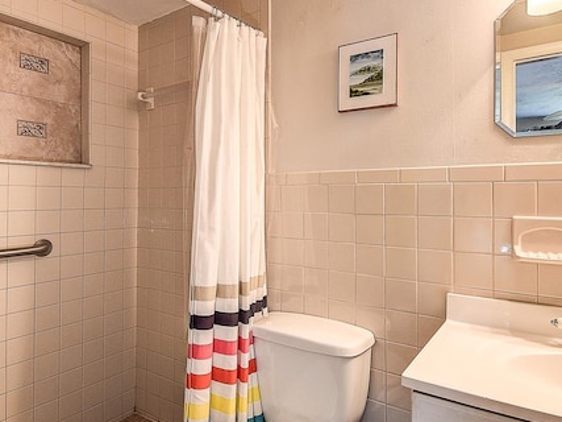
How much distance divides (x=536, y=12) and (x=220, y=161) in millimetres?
1081

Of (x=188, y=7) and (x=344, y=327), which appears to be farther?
(x=188, y=7)

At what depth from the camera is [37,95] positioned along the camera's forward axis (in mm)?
1776

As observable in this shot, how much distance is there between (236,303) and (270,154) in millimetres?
637

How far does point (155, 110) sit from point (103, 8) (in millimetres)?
574

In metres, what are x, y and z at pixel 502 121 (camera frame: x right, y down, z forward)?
(0.67, -0.27, 1.15)

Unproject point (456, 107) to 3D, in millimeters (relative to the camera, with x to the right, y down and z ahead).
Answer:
(570, -339, 1227)

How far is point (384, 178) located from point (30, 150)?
161 cm

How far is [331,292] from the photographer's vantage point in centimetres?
148

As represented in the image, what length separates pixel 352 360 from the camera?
1.25 metres

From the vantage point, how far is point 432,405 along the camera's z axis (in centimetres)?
86

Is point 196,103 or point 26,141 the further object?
point 26,141

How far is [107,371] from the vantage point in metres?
2.07

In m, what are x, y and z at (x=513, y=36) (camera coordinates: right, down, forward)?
(0.70, -0.53, 1.13)

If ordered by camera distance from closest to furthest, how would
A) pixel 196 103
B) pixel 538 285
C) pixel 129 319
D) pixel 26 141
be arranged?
pixel 538 285
pixel 196 103
pixel 26 141
pixel 129 319

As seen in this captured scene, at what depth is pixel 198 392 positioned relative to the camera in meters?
1.35

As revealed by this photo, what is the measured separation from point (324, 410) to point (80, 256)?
4.65ft

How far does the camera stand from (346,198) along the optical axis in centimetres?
144

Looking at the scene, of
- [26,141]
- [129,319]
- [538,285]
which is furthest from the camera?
[129,319]

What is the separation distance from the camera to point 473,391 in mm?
818

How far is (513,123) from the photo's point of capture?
1.14m

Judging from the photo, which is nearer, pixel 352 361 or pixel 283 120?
pixel 352 361

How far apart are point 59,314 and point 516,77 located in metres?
2.15
